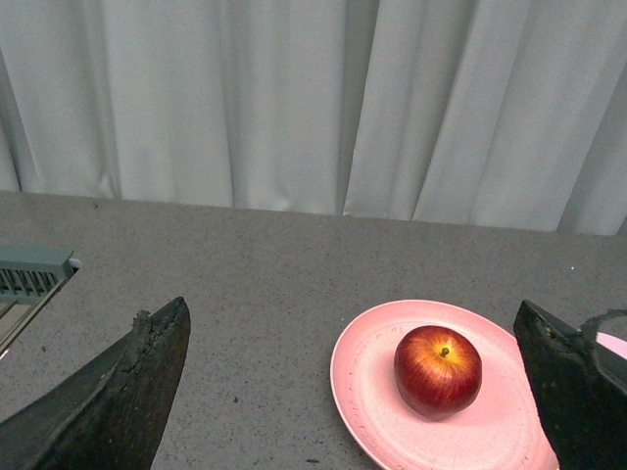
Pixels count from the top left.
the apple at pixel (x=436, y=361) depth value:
35.0 cm.
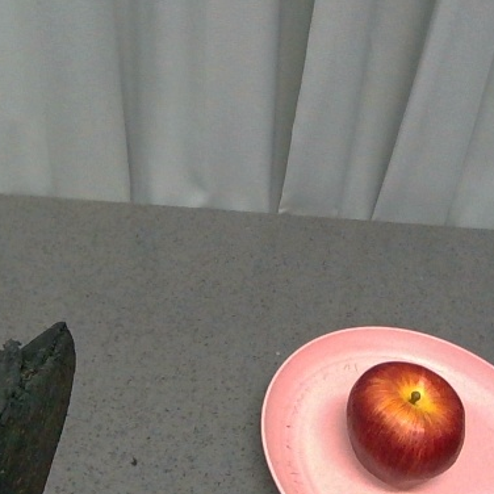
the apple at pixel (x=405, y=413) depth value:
34.9 cm.
